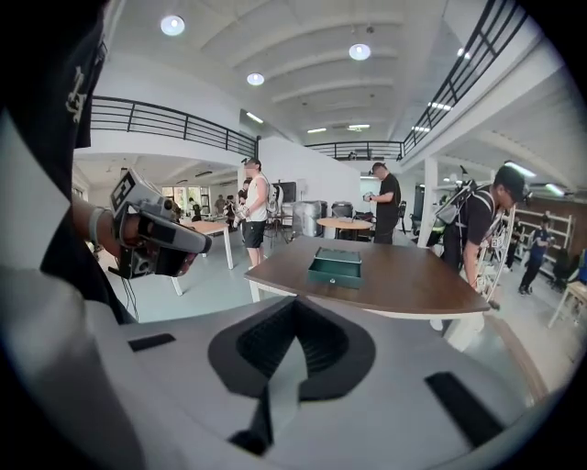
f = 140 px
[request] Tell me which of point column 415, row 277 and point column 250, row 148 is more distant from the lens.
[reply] point column 250, row 148
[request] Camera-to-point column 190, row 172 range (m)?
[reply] 4.43
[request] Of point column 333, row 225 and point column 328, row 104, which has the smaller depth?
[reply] point column 333, row 225
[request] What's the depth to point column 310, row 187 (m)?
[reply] 4.60
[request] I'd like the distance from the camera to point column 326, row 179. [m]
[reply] 4.30
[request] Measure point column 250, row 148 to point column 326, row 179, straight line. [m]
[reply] 3.46
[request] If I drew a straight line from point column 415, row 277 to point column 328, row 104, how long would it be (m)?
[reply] 7.37
